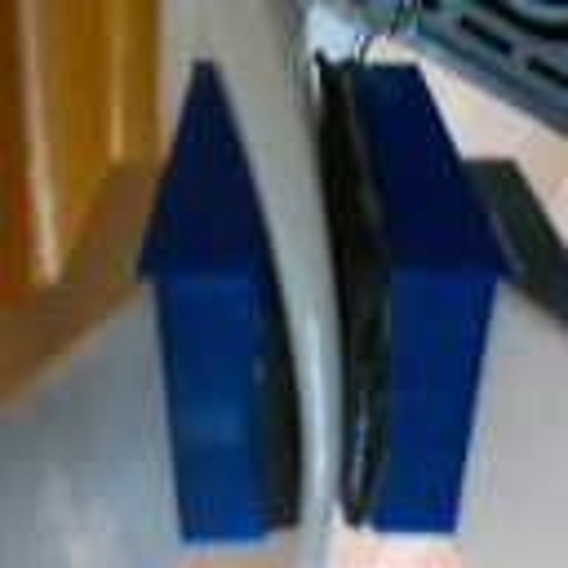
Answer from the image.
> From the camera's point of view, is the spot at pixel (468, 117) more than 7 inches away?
yes
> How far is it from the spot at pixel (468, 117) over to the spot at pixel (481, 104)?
~0.4 inches
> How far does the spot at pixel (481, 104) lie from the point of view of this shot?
~15.4 inches
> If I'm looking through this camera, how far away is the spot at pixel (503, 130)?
~15.7 inches
